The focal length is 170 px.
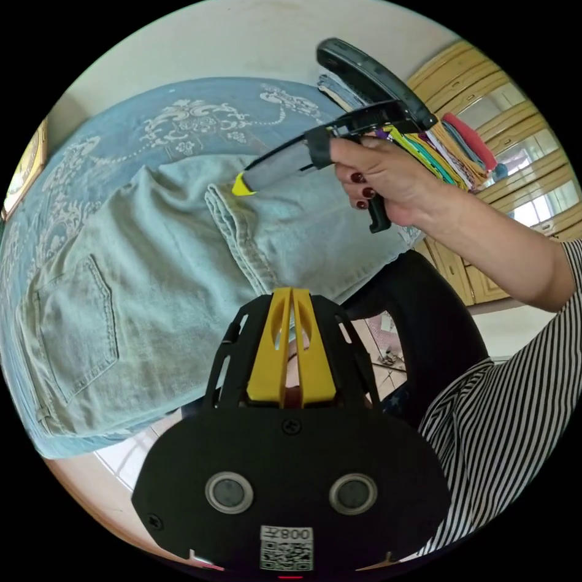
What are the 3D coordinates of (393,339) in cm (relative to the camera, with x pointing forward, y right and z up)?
(163.6, 112.2, -52.1)

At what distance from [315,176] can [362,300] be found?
0.495 m

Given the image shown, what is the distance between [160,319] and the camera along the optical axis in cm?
25.1

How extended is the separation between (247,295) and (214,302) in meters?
0.063

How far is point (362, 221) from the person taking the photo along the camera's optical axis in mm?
469

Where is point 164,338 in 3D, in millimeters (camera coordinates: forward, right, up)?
(249, -226, -82)

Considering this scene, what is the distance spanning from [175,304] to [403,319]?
64.7cm

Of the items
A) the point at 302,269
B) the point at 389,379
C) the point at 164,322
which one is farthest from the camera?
the point at 389,379

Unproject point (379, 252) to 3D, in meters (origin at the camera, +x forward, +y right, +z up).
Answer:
(0.462, 0.262, 0.116)

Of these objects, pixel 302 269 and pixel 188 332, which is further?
pixel 302 269

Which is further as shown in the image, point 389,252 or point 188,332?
point 389,252

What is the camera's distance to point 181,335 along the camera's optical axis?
264 mm

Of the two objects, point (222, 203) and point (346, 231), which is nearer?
point (222, 203)

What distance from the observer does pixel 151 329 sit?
242 millimetres

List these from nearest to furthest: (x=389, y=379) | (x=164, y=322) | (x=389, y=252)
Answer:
(x=164, y=322) → (x=389, y=252) → (x=389, y=379)

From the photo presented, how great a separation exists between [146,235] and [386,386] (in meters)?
2.088

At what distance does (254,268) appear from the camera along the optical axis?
31.8 centimetres

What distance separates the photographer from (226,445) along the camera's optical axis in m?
0.039

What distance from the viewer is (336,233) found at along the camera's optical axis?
41.6 cm

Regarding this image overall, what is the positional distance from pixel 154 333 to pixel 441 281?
794 millimetres

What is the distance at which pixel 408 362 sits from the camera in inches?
18.60

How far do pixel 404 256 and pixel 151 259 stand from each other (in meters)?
0.747

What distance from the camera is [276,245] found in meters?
0.349
